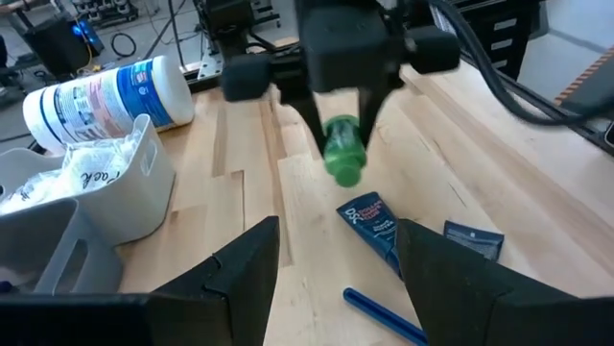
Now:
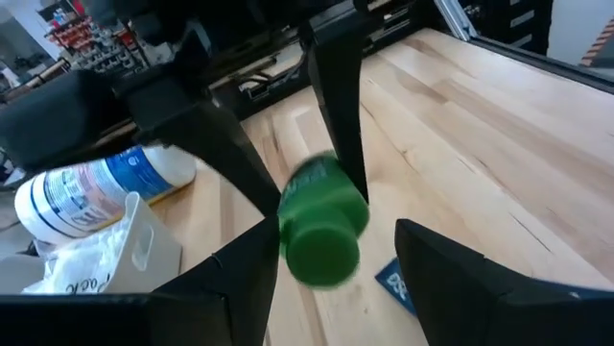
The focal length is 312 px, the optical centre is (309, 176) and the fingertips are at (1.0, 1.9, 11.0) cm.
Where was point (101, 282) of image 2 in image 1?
[111, 177]
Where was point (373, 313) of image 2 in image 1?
[330, 233]
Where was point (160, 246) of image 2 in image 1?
[160, 164]
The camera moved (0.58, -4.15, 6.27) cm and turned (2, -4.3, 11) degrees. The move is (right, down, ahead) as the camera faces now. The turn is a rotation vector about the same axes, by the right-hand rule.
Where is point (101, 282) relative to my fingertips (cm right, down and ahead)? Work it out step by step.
Same point in image 1: (111, 177)
Lens distortion: small
Without the rotation = (111, 177) rotated by (-2, 4.3, -11) degrees = (146, 222)
Disparity in y = 222 - 282 = -60 px
Pixels from centre = 222 - 176 = 46 px
Depth = (focal length * move down - pixels from centre * move ahead) / disparity = (312 * (-4.15) - 46 * 6.27) / (-60) = (-1294.8 - 288.42) / (-60) = -1583.22 / (-60) = 26.4 cm
Right of the camera ≈ -17.9 cm
Down from the camera ≈ 9.0 cm
Offset = (right, down, depth) - fingertips = (-17.9, 9.0, 26.4) - (1.0, 1.9, 11.0) = (-18.9, 7.1, 15.4) cm
Would the fingertips close on that exact spot? no
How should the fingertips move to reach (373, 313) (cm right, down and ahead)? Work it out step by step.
Same point in image 1: (330, 233)
Lens distortion: small
Without the rotation = (330, 233) rotated by (-2, 4.3, -11) degrees = (366, 237)
Disparity in y = 237 - 313 = -76 px
Pixels from centre = 237 - 176 = 61 px
Depth = (focal length * move down - pixels from centre * move ahead) / disparity = (312 * (-4.15) - 61 * 6.27) / (-76) = (-1294.8 - 382.47) / (-76) = -1677.27 / (-76) = 22.1 cm
Right of the camera = (x - centre x) * depth / focal length = (373 - 309) * 22.1 / 312 = 4.5 cm
Down from the camera = (y - centre y) * depth / focal length = (313 - 176) * 22.1 / 312 = 9.7 cm
Offset = (right, down, depth) - fingertips = (4.5, 9.7, 22.1) - (1.0, 1.9, 11.0) = (3.5, 7.8, 11.1) cm
Would the fingertips close on that exact spot? no
